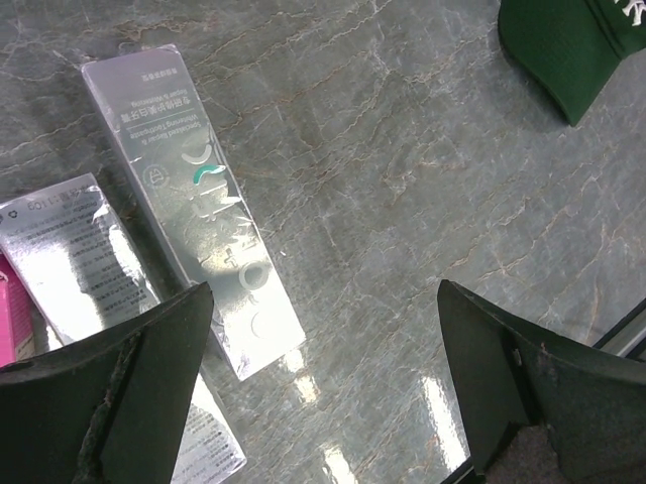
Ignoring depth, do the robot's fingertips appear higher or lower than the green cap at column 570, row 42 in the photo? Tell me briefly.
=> In the photo, the robot's fingertips appear lower than the green cap at column 570, row 42.
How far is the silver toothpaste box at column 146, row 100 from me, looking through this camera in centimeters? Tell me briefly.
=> 18.3 cm from the camera.
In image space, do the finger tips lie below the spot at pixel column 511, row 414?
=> No.
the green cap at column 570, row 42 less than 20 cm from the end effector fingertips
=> No
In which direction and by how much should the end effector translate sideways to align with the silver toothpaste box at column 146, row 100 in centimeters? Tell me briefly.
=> From here, 8.3 cm to the left.
